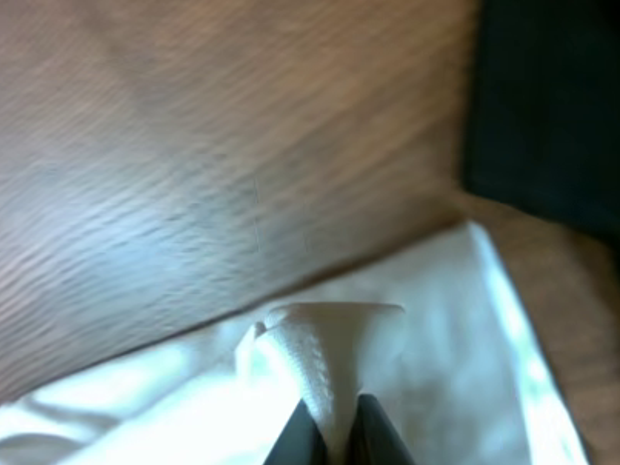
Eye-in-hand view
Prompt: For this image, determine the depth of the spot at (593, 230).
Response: approx. 11.6cm

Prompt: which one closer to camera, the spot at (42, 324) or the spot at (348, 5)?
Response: the spot at (348, 5)

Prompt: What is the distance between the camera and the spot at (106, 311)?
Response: approx. 17.5cm

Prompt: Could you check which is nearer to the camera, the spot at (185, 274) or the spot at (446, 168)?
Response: the spot at (446, 168)

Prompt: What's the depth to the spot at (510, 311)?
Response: approx. 12.8cm

